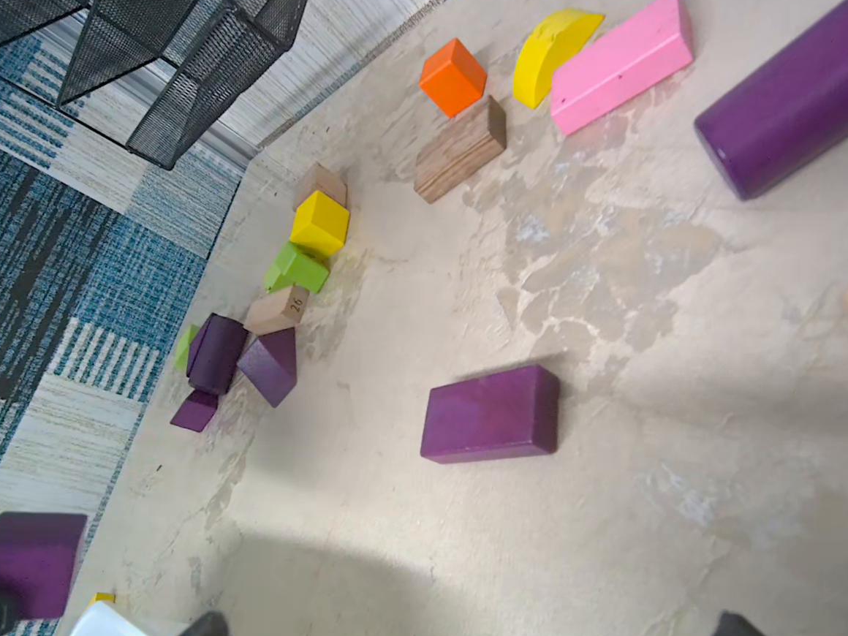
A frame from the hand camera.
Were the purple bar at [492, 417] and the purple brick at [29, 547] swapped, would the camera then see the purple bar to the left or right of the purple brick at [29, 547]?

left

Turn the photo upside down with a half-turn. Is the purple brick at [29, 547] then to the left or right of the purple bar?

right

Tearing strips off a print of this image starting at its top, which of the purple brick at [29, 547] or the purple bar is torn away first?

the purple bar

